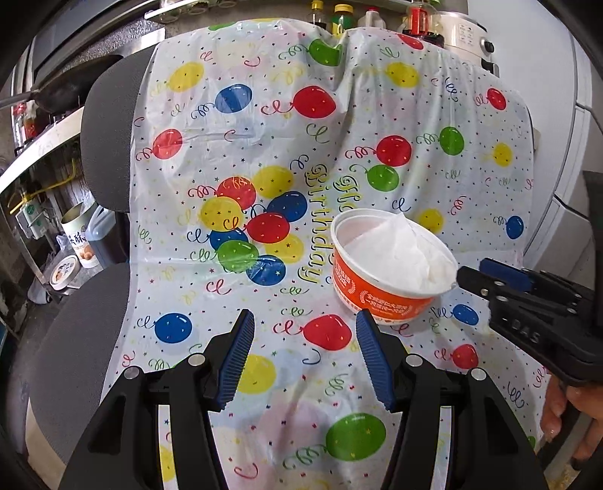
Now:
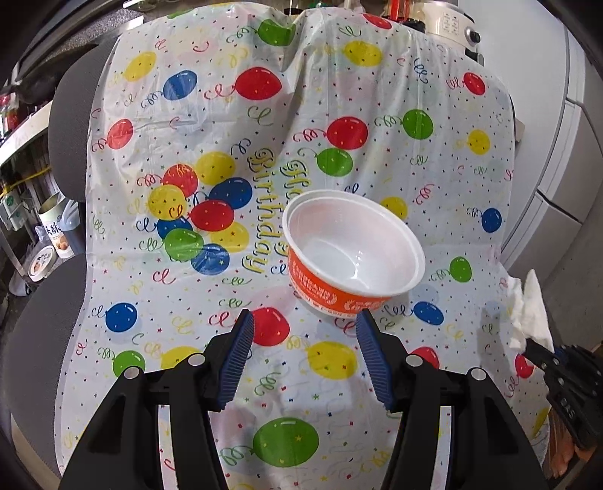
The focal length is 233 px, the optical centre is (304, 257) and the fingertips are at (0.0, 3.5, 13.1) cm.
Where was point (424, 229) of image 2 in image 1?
[458, 238]
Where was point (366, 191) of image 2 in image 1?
[411, 204]
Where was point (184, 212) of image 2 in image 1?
[240, 223]
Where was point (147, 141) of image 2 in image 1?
[199, 152]
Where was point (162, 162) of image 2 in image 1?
[217, 174]
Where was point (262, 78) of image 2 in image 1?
[318, 97]
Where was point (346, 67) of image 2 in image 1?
[389, 88]
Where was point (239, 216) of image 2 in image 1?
[295, 228]
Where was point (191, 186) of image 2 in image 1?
[248, 198]
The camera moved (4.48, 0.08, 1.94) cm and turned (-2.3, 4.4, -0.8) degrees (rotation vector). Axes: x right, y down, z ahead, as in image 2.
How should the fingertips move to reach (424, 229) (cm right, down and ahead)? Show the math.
In image 1: (458, 238)
Lens distortion: too large to triangulate
Depth ≈ 30.6 cm
Right of the camera ≈ 17.6 cm
Down from the camera ≈ -4.0 cm
From the fingertips = (right, down, depth) - fingertips = (17.6, -4.0, 30.6) - (0.0, 3.5, 13.1) = (17.6, -7.5, 17.5) cm
Would closing now pinch that exact spot? no
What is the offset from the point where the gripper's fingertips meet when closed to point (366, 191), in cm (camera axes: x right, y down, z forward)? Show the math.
In image 1: (411, 204)
Lens distortion: too large to triangulate
Depth ≈ 27.3 cm
Right of the camera ≈ 7.7 cm
Down from the camera ≈ -8.1 cm
From the fingertips = (right, down, depth) - fingertips = (7.7, -8.1, 27.3) - (0.0, 3.5, 13.1) = (7.7, -11.6, 14.2) cm
Would closing now pinch that exact spot? no
